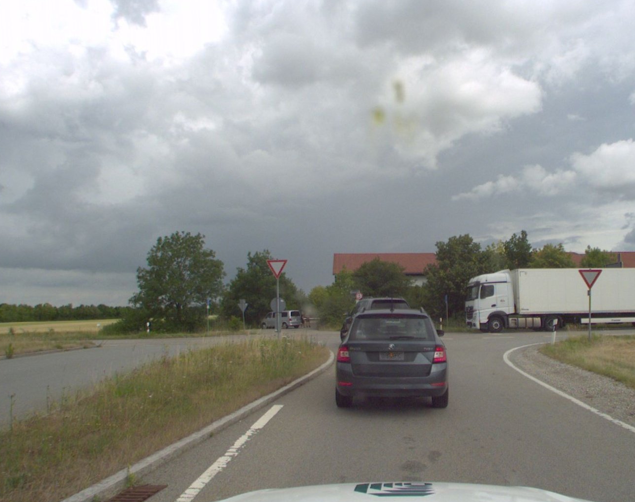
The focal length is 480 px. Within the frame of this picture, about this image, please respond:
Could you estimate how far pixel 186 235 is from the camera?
4333cm

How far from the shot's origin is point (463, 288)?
127 feet

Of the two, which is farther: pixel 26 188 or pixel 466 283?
pixel 466 283

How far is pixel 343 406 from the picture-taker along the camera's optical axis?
612 centimetres

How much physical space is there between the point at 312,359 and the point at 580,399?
629 centimetres

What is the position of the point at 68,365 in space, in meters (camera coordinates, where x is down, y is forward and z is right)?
(3.23, 14.22, -6.85)

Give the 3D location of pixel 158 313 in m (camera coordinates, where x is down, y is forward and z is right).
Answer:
(5.33, 41.95, -12.99)

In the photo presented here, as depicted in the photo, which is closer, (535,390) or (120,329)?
(535,390)

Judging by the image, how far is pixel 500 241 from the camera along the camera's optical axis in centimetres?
5363

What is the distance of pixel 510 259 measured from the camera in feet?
155

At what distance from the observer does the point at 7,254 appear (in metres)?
3.71

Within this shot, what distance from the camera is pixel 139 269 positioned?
43428mm

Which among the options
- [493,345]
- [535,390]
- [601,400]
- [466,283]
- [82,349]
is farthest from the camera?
[466,283]

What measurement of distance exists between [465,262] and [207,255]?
22428mm

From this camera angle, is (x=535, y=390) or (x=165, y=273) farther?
(x=165, y=273)

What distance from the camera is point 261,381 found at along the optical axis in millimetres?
8412

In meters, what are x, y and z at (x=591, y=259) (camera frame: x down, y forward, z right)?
(0.70, 43.98, 27.15)

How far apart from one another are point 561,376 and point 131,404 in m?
8.26

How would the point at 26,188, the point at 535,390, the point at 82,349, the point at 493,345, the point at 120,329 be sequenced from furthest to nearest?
the point at 120,329 > the point at 82,349 > the point at 493,345 > the point at 535,390 > the point at 26,188

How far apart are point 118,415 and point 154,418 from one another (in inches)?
18.1

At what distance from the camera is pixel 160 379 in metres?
8.67

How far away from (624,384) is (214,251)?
38.1m

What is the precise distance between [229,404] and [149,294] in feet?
114
